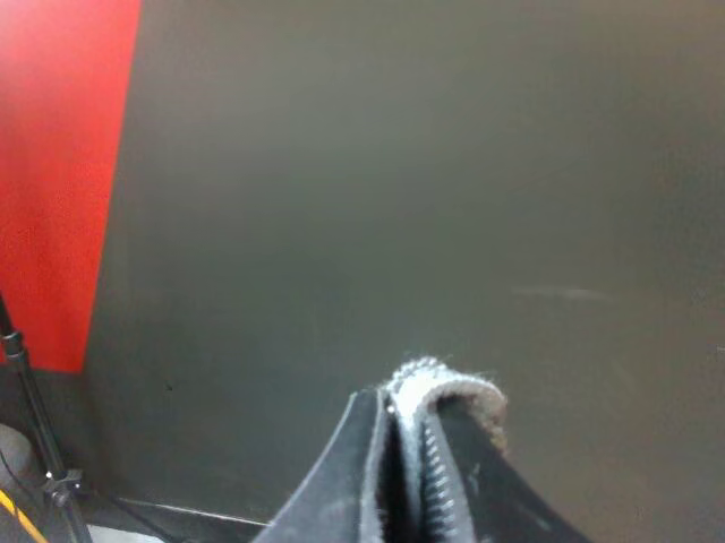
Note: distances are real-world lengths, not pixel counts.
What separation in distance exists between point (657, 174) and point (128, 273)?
0.659m

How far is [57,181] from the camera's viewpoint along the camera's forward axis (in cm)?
87.9

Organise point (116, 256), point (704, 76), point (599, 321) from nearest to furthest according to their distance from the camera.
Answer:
point (704, 76), point (599, 321), point (116, 256)

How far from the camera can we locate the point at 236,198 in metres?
0.821

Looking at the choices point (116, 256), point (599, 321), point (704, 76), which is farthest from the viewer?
point (116, 256)

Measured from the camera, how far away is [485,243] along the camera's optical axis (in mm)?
755

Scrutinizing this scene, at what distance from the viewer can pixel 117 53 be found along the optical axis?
0.767 meters

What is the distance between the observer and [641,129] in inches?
25.71

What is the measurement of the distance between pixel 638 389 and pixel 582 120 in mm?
317

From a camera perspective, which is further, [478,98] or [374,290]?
[374,290]

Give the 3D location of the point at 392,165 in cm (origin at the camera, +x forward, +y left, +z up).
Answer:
(74.2, -2.3, 12.6)

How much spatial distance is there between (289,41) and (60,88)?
297 mm

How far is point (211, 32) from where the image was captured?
28.61 inches

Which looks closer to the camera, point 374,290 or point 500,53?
point 500,53

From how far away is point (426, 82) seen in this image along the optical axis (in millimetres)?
688

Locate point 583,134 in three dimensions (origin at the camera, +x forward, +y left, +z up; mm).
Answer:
(670, -206, 144)

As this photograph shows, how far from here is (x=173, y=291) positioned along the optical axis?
0.919 metres

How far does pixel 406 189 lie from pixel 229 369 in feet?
1.259

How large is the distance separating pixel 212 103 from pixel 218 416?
1.528 feet

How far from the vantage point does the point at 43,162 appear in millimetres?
870

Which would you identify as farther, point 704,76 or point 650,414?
point 650,414

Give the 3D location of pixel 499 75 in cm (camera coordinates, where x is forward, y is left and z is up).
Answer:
(66.6, -12.3, 19.9)

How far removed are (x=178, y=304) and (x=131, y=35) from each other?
1.137 feet
